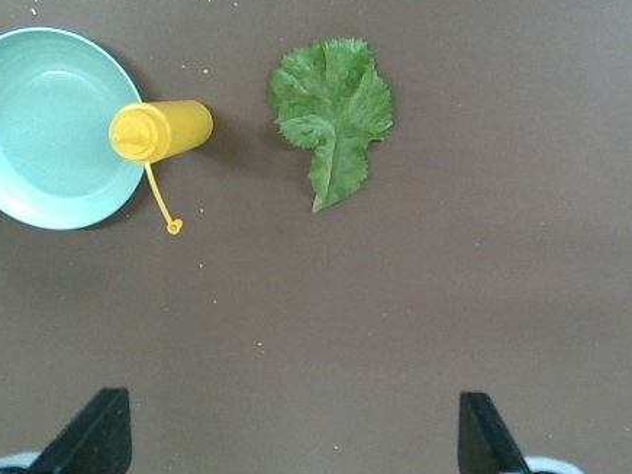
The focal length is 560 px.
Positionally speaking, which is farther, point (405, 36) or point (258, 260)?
point (258, 260)

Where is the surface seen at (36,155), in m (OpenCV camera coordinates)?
(-0.287, -0.084, 0.581)

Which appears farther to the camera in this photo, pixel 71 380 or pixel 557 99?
pixel 71 380

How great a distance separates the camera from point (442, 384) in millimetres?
624

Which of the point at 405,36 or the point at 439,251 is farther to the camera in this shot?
the point at 439,251

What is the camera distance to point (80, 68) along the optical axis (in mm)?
551

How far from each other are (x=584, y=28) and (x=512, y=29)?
6.9cm

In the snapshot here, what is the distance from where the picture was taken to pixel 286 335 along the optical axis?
0.622m

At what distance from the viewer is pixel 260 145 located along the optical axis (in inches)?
22.32

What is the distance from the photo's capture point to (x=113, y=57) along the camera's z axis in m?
0.553

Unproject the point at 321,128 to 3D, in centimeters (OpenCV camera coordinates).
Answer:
(0.5, -10.5, 53.8)

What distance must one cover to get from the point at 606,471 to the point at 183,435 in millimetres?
485

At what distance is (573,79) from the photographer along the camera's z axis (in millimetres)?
524

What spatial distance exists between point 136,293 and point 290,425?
0.227 m

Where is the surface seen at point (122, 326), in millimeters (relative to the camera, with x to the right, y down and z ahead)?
(-213, 98, 634)

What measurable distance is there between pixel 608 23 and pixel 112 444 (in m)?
0.551

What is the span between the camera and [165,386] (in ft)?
2.134

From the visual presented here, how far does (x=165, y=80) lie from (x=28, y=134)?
15.5 cm

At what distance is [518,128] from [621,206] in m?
0.135

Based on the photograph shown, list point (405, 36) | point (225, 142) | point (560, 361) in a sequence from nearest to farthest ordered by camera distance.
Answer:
point (405, 36), point (225, 142), point (560, 361)

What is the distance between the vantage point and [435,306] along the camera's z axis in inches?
23.59

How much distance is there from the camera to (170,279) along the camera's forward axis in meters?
0.614

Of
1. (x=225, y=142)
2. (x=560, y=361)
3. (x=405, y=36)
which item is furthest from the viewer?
(x=560, y=361)
